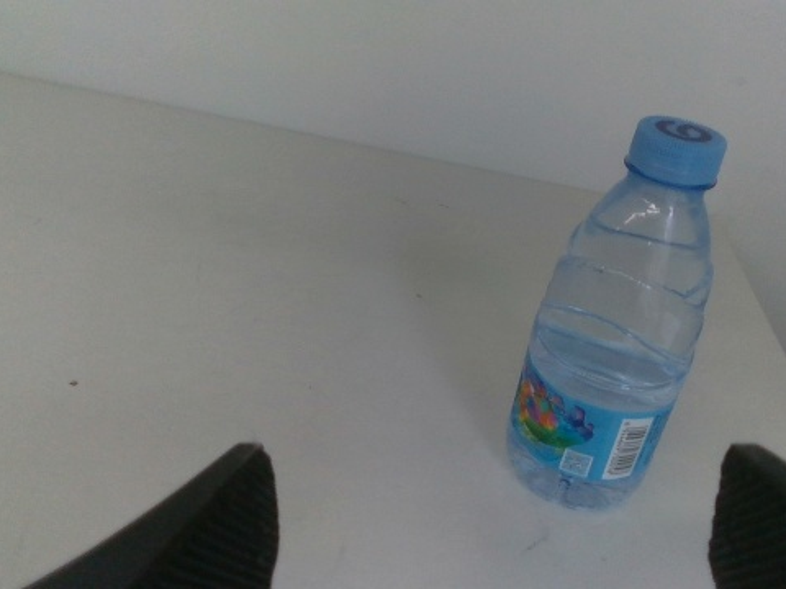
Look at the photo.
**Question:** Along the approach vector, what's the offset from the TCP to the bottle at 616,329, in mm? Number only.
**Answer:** 145

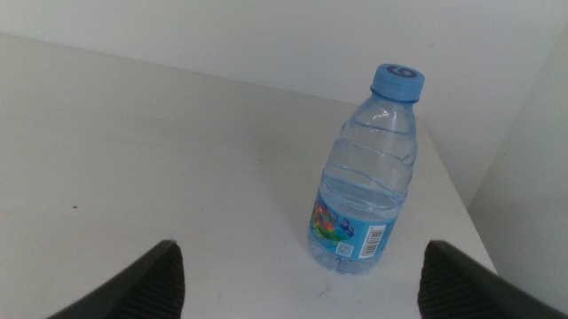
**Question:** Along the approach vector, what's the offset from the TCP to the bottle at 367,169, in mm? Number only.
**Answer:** 148

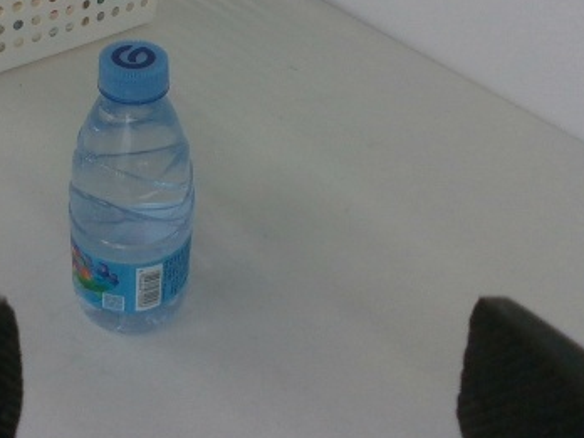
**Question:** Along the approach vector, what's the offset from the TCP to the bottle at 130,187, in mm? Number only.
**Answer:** 221

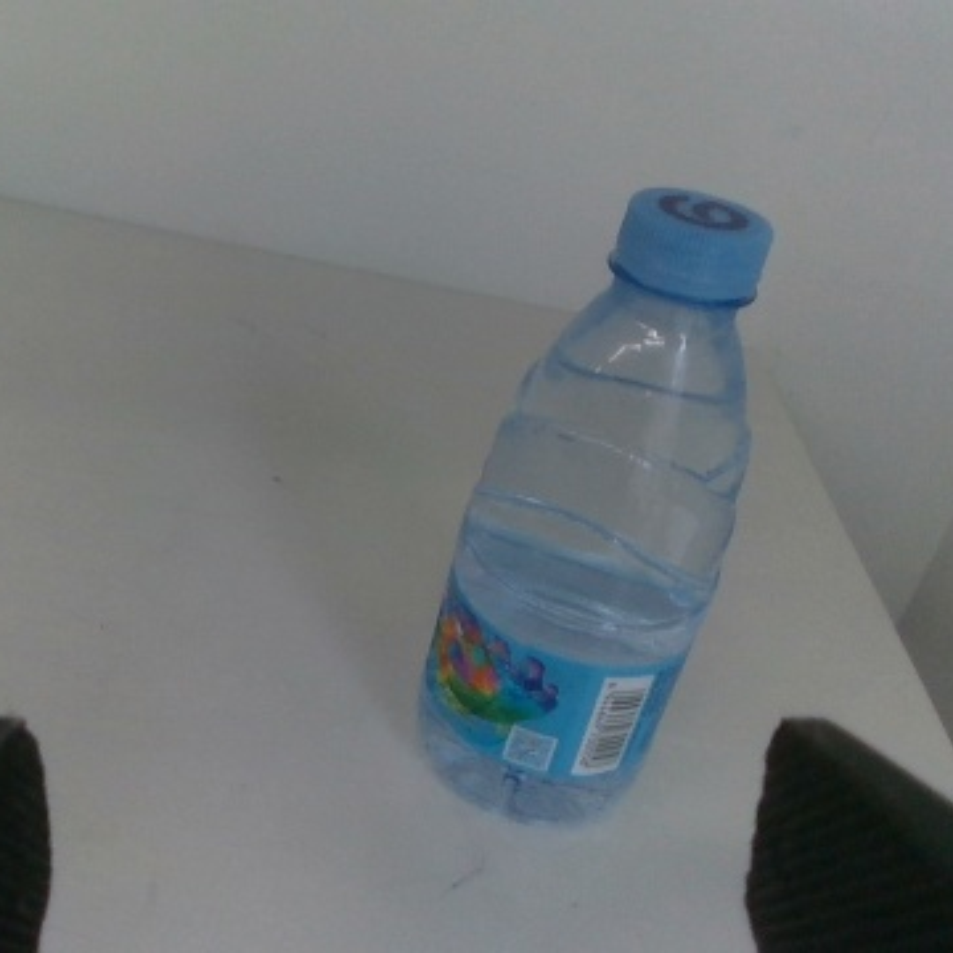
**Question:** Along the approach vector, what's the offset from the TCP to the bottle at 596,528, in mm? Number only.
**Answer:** 145

